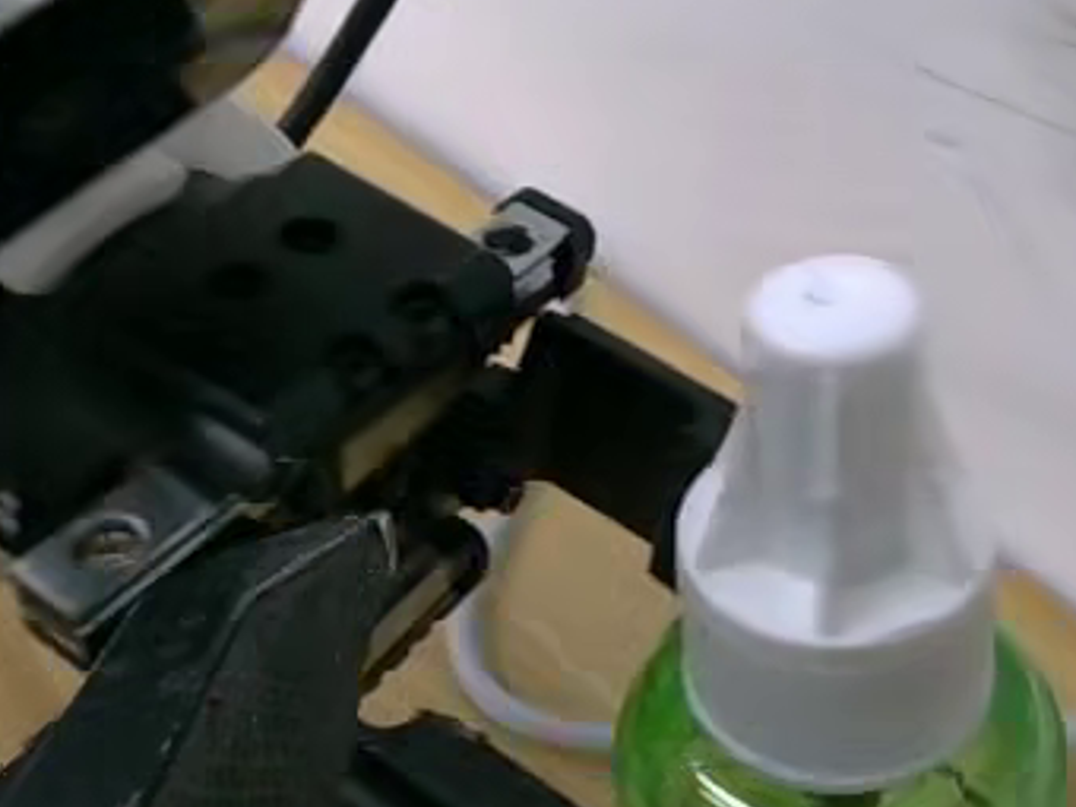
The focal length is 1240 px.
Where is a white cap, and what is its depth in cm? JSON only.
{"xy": [833, 545], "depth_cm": 9.2}
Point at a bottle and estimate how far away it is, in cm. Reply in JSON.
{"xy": [833, 742], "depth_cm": 10.0}
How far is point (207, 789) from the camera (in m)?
0.07
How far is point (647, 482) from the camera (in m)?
0.16
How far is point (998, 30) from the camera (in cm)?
24.8
